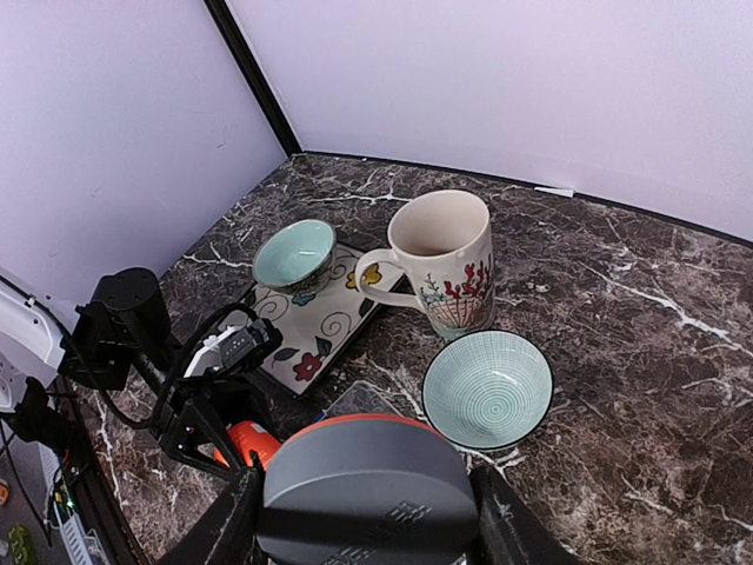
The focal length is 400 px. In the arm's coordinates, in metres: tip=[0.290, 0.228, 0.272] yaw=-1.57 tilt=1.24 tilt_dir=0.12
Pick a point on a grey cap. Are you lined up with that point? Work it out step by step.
Grey cap: at (365, 483)
Going straight down, the gripper lands at: (366, 488)
Offset right in the image: about 0.008 m
Offset up in the image: about -0.007 m
Image right, in the arm's axes = (cos(yaw), sin(yaw)) = (cos(-1.57), sin(-1.57)) = (0.001, -1.000)
Image up, in the arm's axes = (-sin(yaw), cos(yaw)) = (1.000, 0.001)
Move = offset right * image right + offset up * image up = 0.008 * (0.001, -1.000) + (-0.007) * (1.000, 0.001) = (-0.007, -0.008) m
Goal = tip + move = (0.290, 0.228) + (-0.007, -0.008) = (0.283, 0.220) m
Distance to move = sqrt((-0.007)^2 + (-0.008)^2) = 0.011 m
Lined up (within 0.02 m)? 0.011 < 0.02, so yes
